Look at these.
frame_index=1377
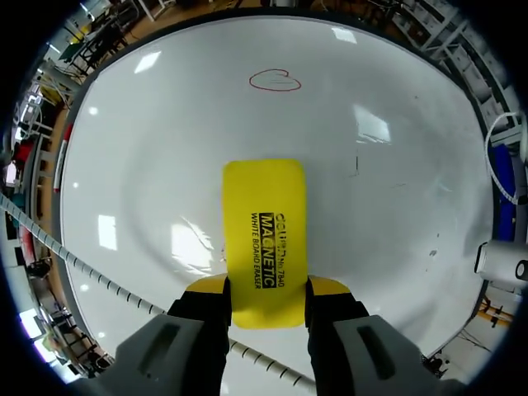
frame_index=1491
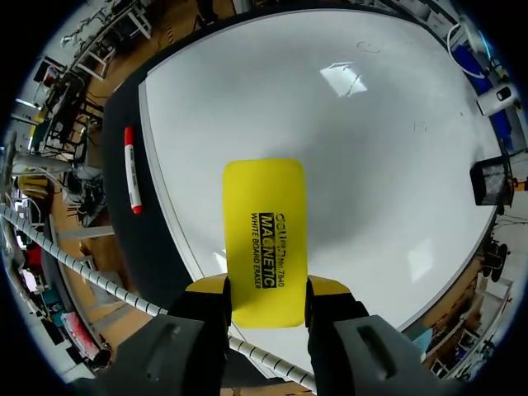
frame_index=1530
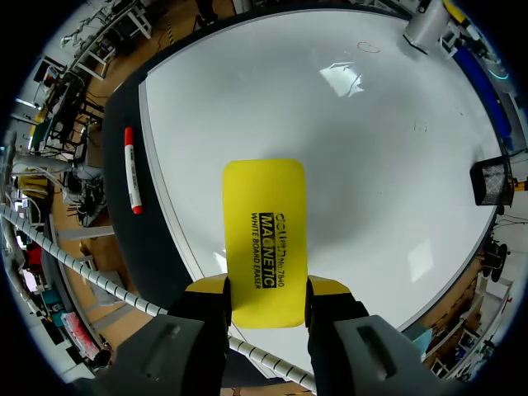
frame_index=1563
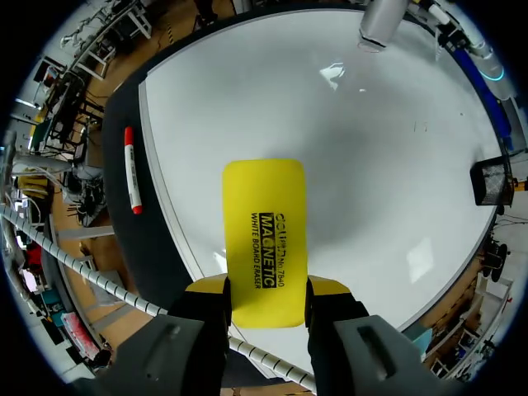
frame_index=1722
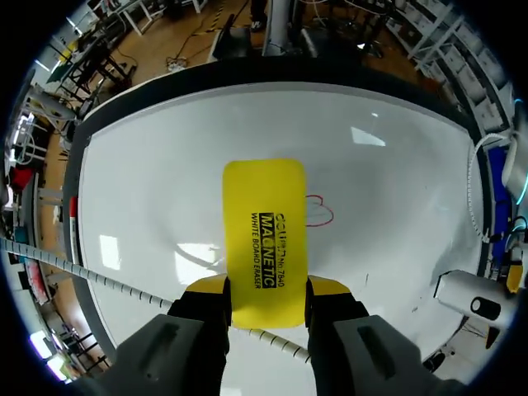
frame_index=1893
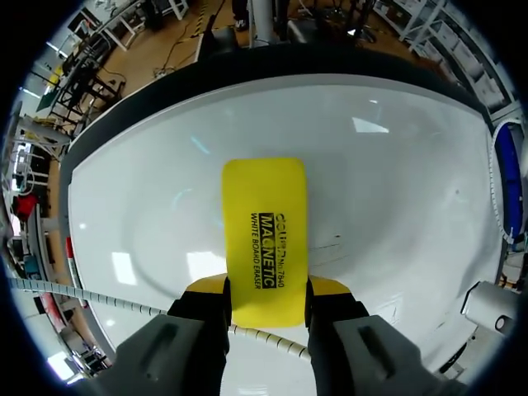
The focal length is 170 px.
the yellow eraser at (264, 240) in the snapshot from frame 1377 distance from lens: 3.5 inches
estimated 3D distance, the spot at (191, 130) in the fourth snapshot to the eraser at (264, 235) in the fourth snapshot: 6.6 inches
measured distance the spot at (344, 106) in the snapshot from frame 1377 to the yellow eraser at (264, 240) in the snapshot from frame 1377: 5.4 inches
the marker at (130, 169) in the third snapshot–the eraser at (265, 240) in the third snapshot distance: 8.9 inches
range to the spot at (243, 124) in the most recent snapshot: 5.1 inches
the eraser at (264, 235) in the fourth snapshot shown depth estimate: 3.6 inches
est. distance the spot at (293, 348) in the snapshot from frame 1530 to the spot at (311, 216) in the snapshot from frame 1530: 7.0 inches
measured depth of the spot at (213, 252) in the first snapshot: 5.1 inches
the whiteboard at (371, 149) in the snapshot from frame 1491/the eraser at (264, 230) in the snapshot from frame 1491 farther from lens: the whiteboard
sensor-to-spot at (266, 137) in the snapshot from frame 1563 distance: 6.9 inches
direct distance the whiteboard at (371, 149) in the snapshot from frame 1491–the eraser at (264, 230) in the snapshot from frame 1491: 6.3 inches
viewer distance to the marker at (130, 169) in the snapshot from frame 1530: 7.4 inches
